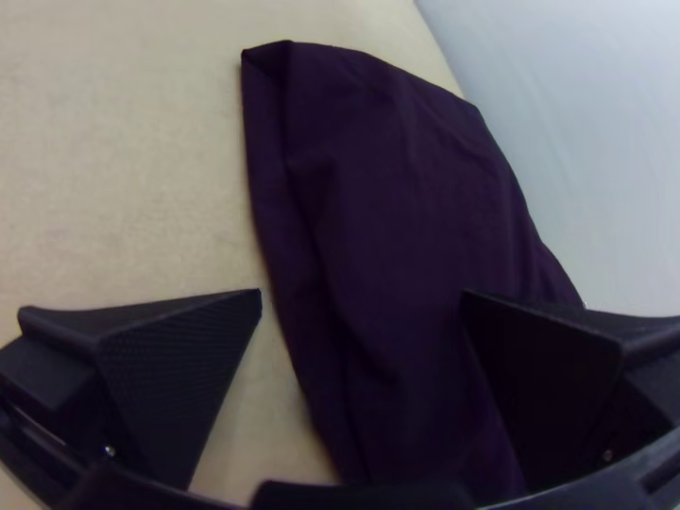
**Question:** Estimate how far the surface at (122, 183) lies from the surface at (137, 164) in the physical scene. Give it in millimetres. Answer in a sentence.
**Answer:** It's about 10 mm.

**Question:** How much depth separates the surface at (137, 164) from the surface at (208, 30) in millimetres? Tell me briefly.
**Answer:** About 32 mm.

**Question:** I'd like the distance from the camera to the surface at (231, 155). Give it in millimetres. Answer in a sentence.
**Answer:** I'd say 125 mm.

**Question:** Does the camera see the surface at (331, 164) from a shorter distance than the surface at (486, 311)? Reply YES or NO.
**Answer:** NO

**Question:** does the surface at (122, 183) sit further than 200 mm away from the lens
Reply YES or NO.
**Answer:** NO

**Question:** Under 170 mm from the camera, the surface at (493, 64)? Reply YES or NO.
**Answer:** NO

